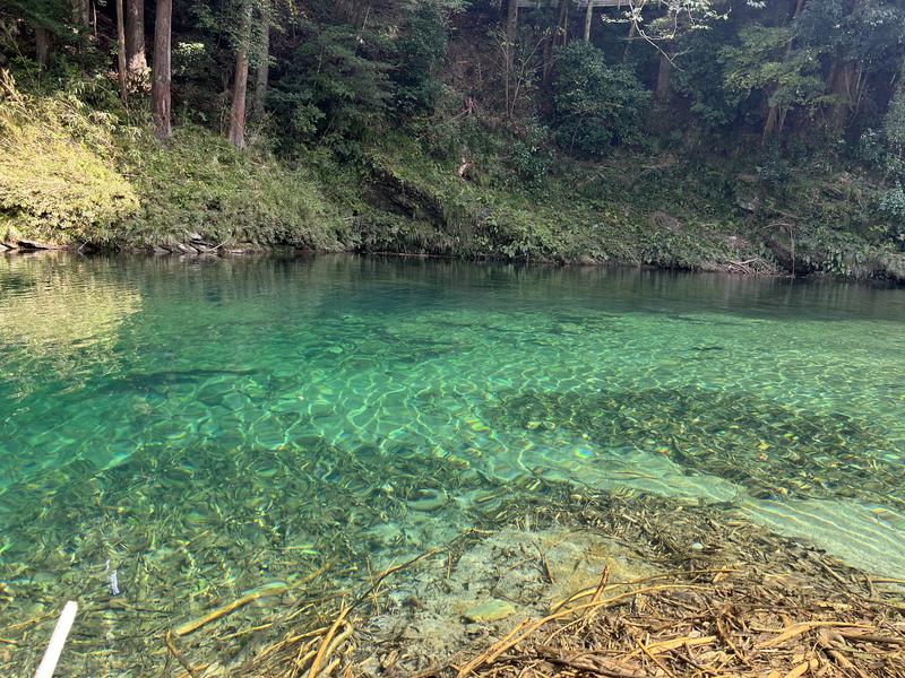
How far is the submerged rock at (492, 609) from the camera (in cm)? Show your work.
Opposite edges: (463, 618), (514, 605)
True span ≈ 22.6 cm
Span in pixels = √((514 - 463)² + (618 - 605)²) = 53 px
Focal length ≈ 550 px
Depth = focal length × true span / span in pixels = 550 × 22.6 / 53 = 234.5 cm
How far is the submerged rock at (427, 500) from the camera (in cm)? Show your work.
Opposite edges: (406, 501), (449, 500)
True span ≈ 26.2 cm
Span in pixels = √((449 - 406)² + (501 - 500)²) = 43 px
Depth = focal length × true span / span in pixels = 550 × 26.2 / 43 = 335.1 cm
